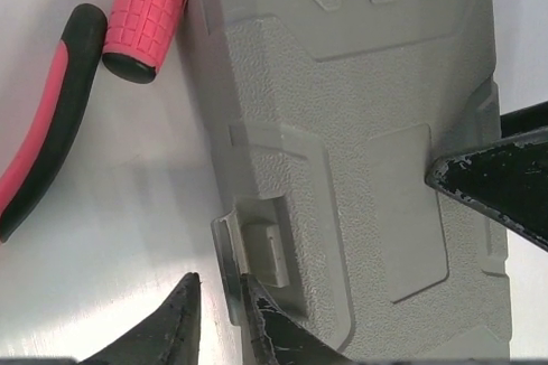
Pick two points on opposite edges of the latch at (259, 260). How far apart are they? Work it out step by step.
True span ≈ 2.8 cm
Endpoints: (221, 267), (294, 254)
Span in the image = √((294 - 221)² + (267 - 254)²) = 74 px
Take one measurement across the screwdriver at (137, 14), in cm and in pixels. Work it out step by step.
True span ≈ 2.2 cm
Endpoints: (112, 7), (178, 27)
Span in the image = √((178 - 112)² + (27 - 7)²) = 69 px
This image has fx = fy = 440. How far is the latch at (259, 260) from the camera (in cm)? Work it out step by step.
Depth = focal length · true span / span in the image = 440 · 2.8 / 74 = 16.6 cm
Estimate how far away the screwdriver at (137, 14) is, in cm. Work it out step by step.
Depth = focal length · true span / span in the image = 440 · 2.2 / 69 = 14.0 cm
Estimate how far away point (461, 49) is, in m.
0.177
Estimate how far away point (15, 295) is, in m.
0.158
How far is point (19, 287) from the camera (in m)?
0.158
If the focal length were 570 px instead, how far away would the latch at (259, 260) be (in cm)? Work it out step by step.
Depth = focal length · true span / span in the image = 570 · 2.8 / 74 = 21.6 cm
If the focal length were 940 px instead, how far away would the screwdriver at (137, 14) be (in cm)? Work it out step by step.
Depth = focal length · true span / span in the image = 940 · 2.2 / 69 = 30.0 cm
